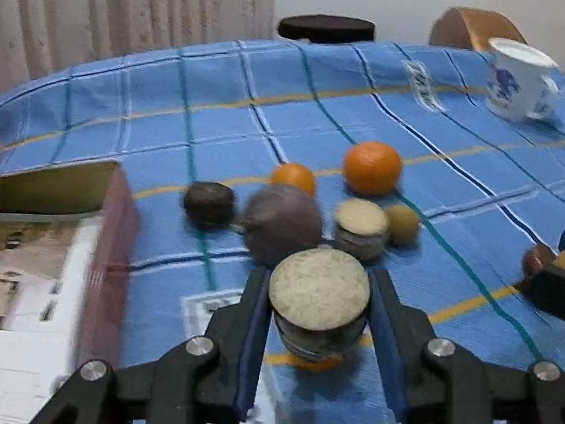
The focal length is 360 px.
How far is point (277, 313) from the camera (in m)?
0.106
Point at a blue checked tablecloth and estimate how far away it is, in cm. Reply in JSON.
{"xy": [459, 193], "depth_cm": 28.5}
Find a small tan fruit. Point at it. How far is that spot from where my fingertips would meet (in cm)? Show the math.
Where the fingertips would meet: at (315, 280), depth ≈ 13.1 cm
Small tan fruit: at (402, 225), depth ≈ 22.7 cm
Forward = object depth - fingertip depth = 22.7 - 13.1 = 9.6 cm
Right of the fingertips ≈ 5.6 cm
Down from the fingertips ≈ -1.0 cm
Total distance = √(forward² + right² + down²) = √(9.6² + 5.6² + (-1.0)²) = 11.2 cm
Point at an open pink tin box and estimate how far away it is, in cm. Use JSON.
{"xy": [120, 228], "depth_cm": 19.5}
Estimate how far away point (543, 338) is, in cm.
16.3
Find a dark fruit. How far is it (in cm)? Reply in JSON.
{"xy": [209, 203], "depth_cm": 23.1}
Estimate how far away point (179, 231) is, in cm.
23.4
